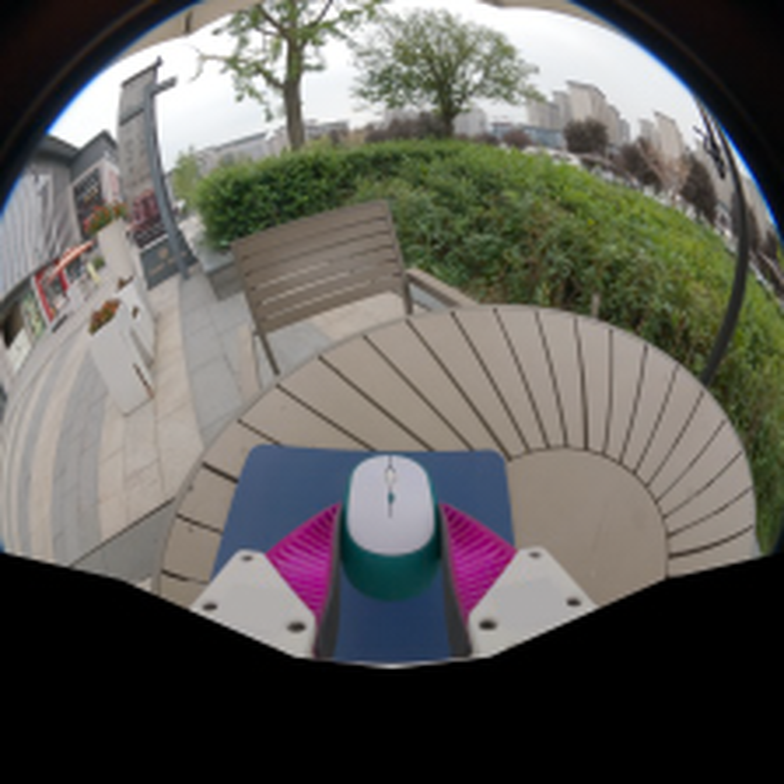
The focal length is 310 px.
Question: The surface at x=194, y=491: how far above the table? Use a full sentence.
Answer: Measured up from the table, the surface at x=194, y=491 is at 0 centimeters.

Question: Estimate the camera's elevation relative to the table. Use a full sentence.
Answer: The lens's height over the table is 25 centimeters.

